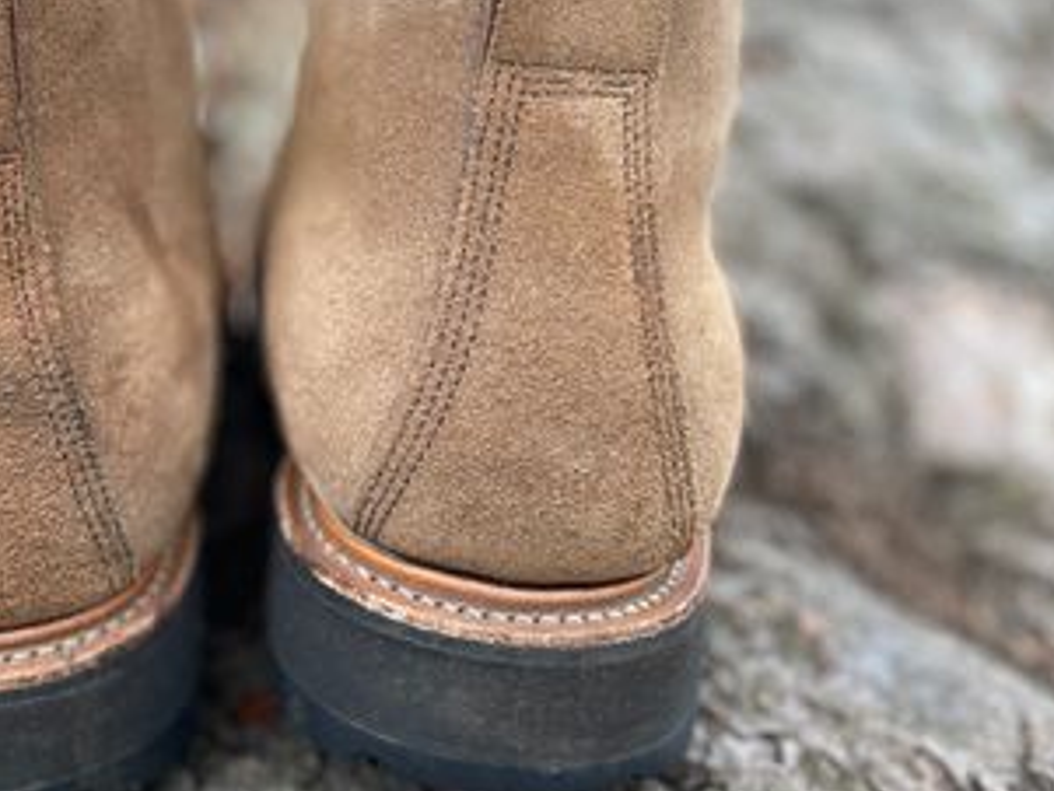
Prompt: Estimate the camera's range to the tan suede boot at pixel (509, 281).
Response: 40.9 centimeters

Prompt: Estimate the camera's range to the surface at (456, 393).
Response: 41.0 centimeters

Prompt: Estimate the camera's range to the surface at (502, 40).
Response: 40.6 centimeters

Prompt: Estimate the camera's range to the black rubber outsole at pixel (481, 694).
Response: 41.0 centimeters

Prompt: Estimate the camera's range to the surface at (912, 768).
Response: 43.0 centimeters

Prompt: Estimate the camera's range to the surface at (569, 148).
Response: 40.6 centimeters

